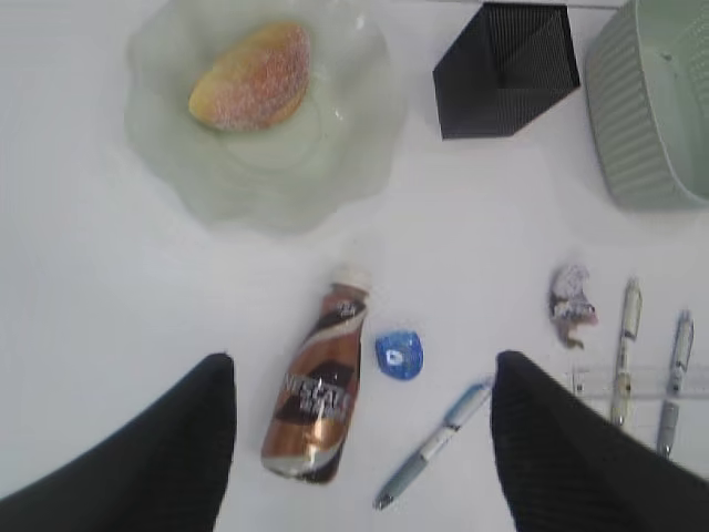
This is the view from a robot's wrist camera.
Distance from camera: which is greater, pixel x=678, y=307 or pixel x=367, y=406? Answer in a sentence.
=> From the camera's viewpoint, the farther of pixel x=678, y=307 and pixel x=367, y=406 is pixel x=678, y=307.
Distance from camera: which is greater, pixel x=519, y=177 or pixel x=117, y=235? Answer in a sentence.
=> From the camera's viewpoint, the farther of pixel x=519, y=177 and pixel x=117, y=235 is pixel x=519, y=177.
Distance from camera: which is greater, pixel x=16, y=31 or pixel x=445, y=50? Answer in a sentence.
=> From the camera's viewpoint, the farther of pixel x=16, y=31 and pixel x=445, y=50 is pixel x=445, y=50.
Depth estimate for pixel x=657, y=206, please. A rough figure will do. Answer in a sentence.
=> From the viewpoint of this photo, pixel x=657, y=206 is 494 millimetres away.
